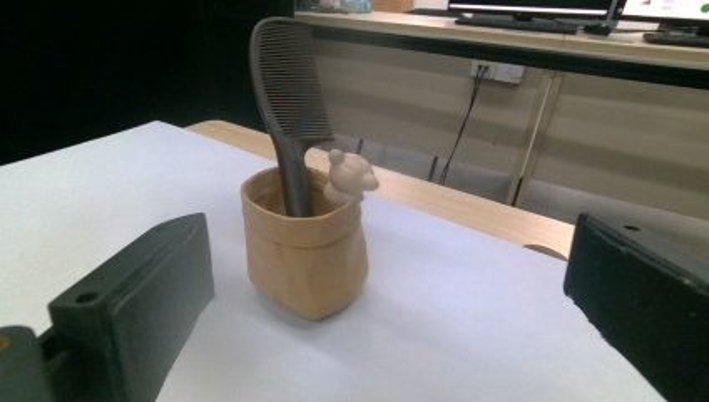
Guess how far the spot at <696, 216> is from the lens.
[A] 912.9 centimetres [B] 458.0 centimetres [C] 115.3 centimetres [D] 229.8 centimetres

[C]

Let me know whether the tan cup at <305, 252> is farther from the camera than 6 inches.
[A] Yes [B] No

[A]

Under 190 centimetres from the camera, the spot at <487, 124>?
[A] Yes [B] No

[A]

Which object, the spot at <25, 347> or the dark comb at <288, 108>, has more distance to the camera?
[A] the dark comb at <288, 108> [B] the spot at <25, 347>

[A]

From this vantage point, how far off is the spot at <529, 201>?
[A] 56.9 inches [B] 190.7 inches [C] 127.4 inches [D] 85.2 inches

[A]

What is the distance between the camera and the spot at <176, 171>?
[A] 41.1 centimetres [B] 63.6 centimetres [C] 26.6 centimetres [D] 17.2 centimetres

[A]

